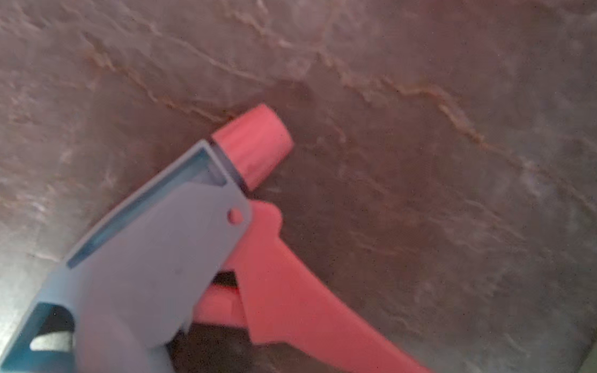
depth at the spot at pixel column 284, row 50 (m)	0.095
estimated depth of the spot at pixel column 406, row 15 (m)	0.105
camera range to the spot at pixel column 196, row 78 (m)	0.088
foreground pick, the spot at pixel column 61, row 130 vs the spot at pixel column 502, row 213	spot at pixel column 61, row 130
